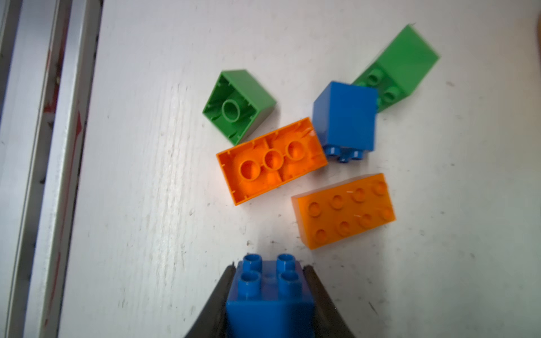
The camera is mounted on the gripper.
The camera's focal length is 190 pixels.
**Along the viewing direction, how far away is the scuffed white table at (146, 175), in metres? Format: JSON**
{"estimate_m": 0.129}

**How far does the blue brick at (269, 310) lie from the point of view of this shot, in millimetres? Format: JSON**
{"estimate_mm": 71}

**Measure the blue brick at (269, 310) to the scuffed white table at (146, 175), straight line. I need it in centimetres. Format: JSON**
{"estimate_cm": 11.1}

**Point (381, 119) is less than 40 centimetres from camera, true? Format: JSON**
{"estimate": true}

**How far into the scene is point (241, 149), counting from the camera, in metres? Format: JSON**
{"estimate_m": 0.118}

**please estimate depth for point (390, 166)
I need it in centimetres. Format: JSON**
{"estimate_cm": 15.4}

